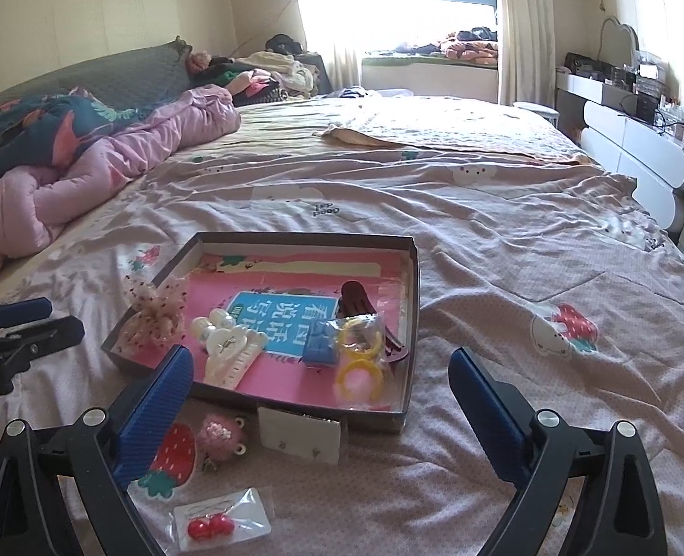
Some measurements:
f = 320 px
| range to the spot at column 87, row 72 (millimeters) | 1089 |
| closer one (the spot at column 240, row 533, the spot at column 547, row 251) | spot at column 240, row 533 |
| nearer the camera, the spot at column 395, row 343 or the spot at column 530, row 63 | spot at column 395, row 343 |
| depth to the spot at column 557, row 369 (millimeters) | 248 |
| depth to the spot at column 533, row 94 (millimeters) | 1950 |
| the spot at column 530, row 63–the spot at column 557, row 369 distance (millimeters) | 2689 |
